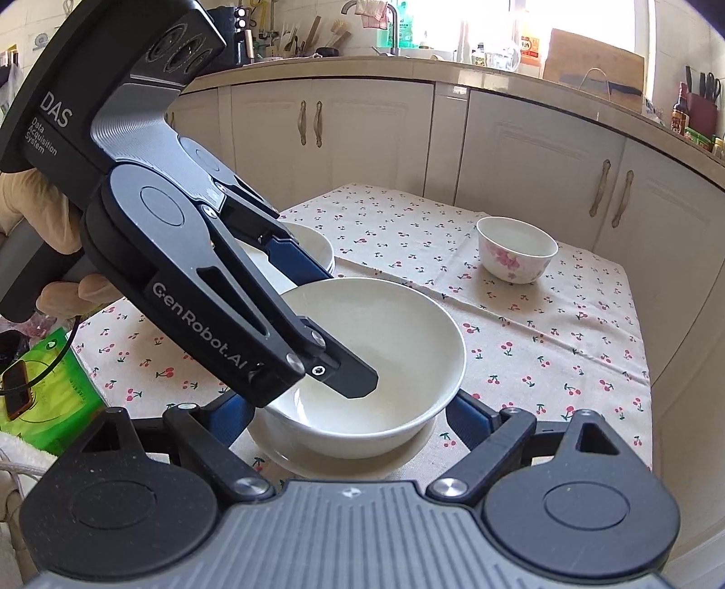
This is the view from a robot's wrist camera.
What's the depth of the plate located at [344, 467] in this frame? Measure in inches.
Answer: 4.8 in
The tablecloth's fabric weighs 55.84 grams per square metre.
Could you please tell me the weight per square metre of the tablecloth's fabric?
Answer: 55.84 grams per square metre
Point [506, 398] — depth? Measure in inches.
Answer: 9.7 in
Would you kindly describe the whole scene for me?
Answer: Black gripper devices are working over a table covered with a white cloth that has a small red pattern, where white dishes and a floral bowl are set out. A gloved hand holds one of the devices at the left. Behind the table are pale kitchen cabinets and a counter with a faucet, bottles and a cutting board.
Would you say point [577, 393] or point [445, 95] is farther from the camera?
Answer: point [445, 95]
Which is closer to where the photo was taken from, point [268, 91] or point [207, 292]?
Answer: point [207, 292]
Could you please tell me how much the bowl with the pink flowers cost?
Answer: Sorry, the photo can't show its price.
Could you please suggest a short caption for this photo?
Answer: Robotic gripper at a kitchen table
